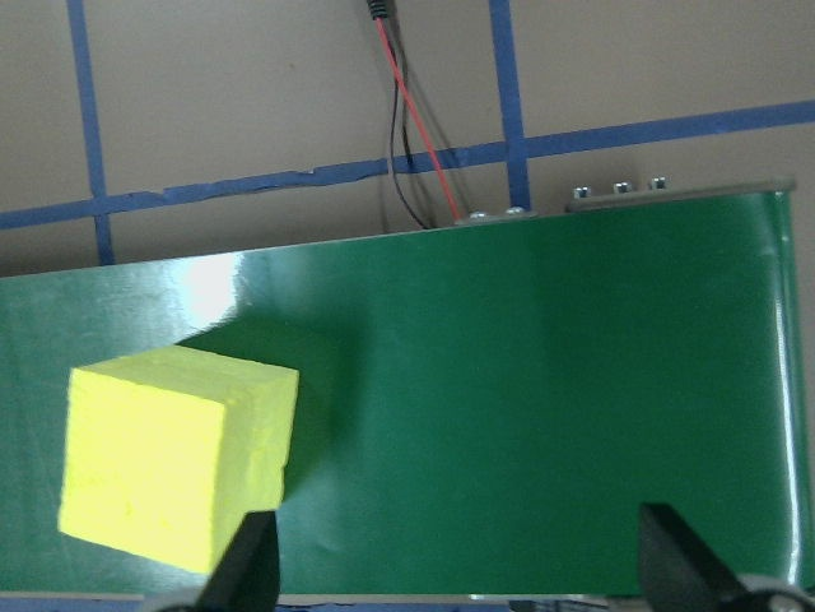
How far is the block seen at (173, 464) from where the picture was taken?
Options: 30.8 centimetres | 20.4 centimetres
20.4 centimetres

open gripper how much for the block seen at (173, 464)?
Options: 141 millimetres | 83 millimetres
83 millimetres

